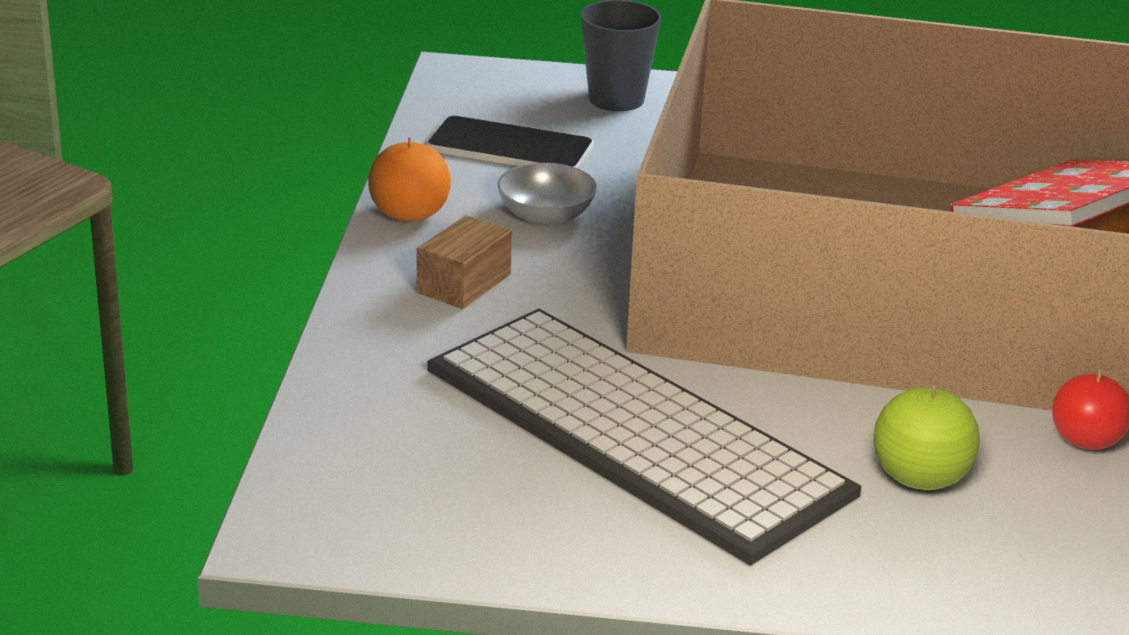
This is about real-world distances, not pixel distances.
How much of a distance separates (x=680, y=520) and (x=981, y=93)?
2.187 ft

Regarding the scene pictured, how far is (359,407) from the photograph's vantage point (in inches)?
66.22

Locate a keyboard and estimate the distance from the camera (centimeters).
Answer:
(647, 434), 163.2 centimeters

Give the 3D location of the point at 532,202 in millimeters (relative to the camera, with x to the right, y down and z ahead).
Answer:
(-31, -111, 1993)

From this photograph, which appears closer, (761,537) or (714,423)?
(761,537)

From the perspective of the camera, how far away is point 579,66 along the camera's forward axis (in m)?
2.28

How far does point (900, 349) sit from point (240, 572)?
0.58 m

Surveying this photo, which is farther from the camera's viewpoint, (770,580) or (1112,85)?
(1112,85)

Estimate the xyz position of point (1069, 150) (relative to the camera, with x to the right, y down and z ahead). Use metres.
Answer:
(0.495, -0.164, 2.020)

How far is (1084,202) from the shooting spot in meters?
1.77

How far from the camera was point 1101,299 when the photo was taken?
1.66 m

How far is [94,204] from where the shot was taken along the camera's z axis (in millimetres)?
2696

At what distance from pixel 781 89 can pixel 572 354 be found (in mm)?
459

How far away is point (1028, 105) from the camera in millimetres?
2005

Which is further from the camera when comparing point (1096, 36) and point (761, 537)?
point (1096, 36)

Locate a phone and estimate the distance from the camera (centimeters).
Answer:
[508,143], 209.4 centimeters

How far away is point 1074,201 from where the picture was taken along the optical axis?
1.78 meters

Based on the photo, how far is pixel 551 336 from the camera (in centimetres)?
175.9

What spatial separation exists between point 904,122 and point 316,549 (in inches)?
32.34
